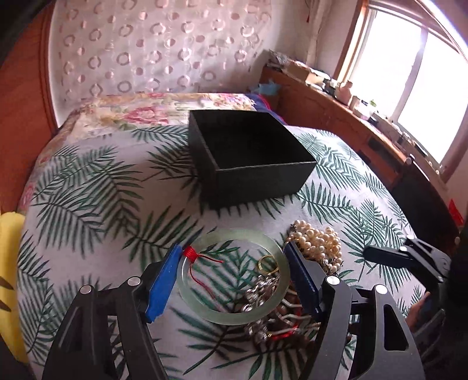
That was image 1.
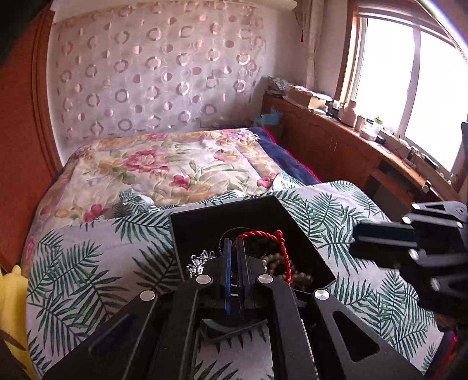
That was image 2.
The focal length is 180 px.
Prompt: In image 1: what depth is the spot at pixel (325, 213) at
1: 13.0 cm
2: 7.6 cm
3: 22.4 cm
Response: 3

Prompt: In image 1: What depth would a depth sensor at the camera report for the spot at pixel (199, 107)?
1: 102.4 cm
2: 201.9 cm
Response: 1

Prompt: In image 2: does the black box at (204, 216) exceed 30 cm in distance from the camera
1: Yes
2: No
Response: 2

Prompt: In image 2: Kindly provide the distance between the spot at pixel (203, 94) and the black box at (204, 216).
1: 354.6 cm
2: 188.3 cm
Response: 2

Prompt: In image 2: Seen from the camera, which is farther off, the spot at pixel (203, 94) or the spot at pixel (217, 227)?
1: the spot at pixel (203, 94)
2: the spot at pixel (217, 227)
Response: 1

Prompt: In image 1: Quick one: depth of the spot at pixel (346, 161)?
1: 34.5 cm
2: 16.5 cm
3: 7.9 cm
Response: 1

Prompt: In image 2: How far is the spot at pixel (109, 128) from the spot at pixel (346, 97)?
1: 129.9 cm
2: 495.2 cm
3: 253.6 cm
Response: 3

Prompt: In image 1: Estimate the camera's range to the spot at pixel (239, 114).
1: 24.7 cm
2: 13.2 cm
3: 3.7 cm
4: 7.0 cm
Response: 1

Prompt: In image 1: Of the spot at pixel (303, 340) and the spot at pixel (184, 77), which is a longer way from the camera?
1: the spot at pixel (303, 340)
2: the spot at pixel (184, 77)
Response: 2

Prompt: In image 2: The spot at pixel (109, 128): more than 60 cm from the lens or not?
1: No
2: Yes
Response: 2

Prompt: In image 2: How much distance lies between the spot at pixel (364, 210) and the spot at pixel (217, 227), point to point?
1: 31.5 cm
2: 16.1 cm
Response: 1

